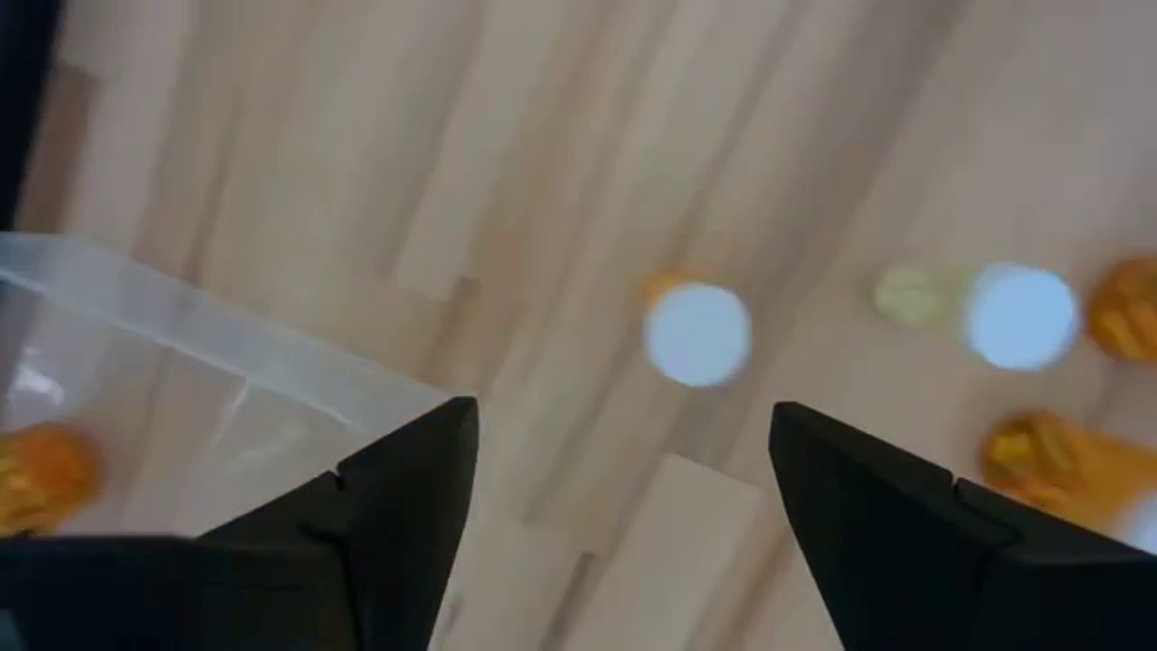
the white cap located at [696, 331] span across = 2.7 cm
